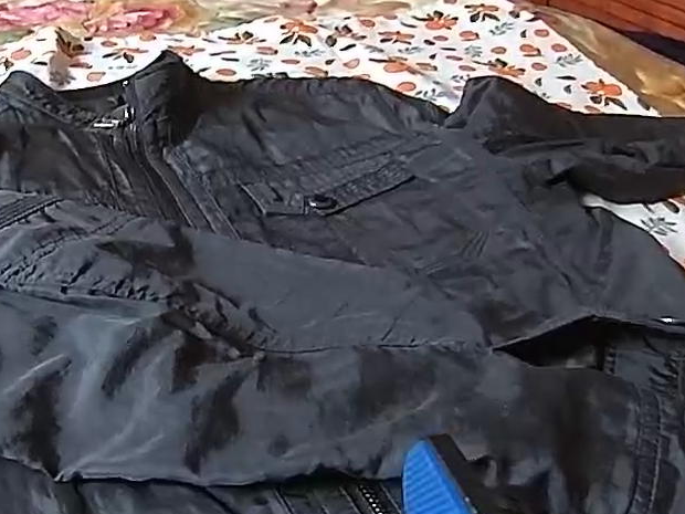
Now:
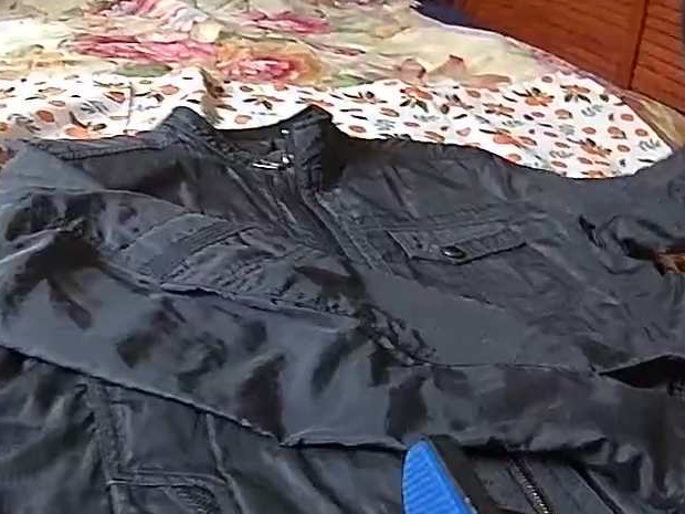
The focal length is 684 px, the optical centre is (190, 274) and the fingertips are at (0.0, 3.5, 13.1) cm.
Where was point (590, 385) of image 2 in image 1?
[480, 367]
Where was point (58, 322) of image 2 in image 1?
out of view
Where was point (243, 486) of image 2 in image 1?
out of view
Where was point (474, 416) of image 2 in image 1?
[309, 427]
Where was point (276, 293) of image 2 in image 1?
[69, 279]
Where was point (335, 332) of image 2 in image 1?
[134, 323]
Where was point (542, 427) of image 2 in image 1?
[395, 443]
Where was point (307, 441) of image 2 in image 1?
[85, 475]
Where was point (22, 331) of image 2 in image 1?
out of view
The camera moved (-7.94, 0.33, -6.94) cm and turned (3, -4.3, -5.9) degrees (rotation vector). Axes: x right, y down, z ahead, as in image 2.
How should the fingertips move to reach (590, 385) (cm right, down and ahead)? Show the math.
In image 1: (480, 367)
Lens distortion: too large to triangulate
Depth ≈ 29.5 cm
Right of the camera ≈ 19.9 cm
Down from the camera ≈ 5.5 cm
Offset = (right, down, depth) - fingertips = (19.9, 5.5, 29.5) - (0.0, 3.5, 13.1) = (19.9, 2.0, 16.4) cm
Would the fingertips close on that exact spot? no
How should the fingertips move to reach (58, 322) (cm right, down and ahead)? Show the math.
In image 1: out of view, so can't triangulate
Depth ≈ 34.9 cm
Right of the camera ≈ -6.9 cm
Down from the camera ≈ 2.5 cm
Offset = (right, down, depth) - fingertips = (-6.9, 2.5, 34.9) - (0.0, 3.5, 13.1) = (-6.9, -1.0, 21.8) cm
Would the fingertips close on that exact spot? no
